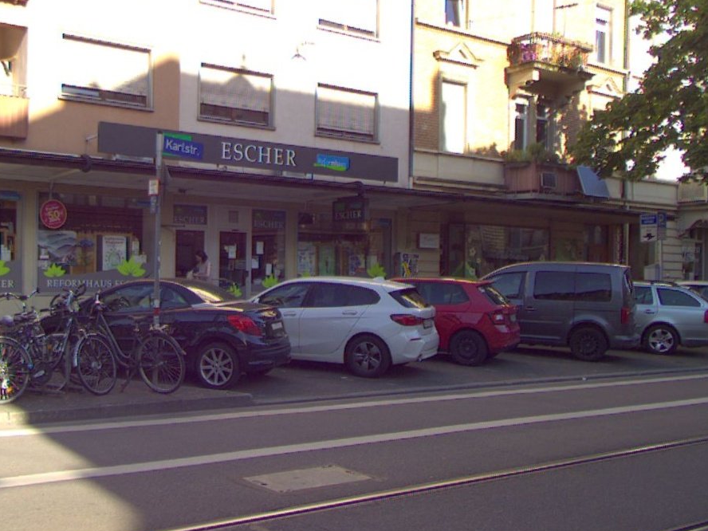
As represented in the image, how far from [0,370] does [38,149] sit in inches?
288

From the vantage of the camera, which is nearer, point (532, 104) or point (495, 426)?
point (495, 426)

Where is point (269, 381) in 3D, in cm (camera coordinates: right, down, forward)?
(-113, 149, 1044)

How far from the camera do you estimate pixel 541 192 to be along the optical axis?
2608 cm

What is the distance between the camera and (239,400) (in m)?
9.02

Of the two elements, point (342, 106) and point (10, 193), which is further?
point (342, 106)

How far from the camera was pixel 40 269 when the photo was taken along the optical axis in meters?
16.1

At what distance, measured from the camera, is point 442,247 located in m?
25.8

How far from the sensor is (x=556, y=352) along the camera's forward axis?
1596 cm

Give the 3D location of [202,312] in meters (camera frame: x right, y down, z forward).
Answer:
(-2.00, 0.60, 10.24)

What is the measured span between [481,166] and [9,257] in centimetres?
1541

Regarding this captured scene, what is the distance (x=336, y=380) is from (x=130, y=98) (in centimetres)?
986

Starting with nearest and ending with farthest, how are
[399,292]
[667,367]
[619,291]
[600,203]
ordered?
[399,292] → [667,367] → [619,291] → [600,203]

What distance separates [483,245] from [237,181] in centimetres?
1522

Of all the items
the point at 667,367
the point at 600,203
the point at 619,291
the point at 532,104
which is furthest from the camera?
the point at 532,104

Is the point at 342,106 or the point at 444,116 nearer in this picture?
the point at 342,106

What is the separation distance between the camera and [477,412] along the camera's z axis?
8919 millimetres

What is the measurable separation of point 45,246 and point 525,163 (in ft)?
50.2

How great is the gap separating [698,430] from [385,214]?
51.3 ft

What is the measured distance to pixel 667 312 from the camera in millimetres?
17857

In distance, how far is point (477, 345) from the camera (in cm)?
1407

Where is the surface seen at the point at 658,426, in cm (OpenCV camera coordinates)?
(294, 154, 847)

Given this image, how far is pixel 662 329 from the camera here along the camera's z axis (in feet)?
58.5
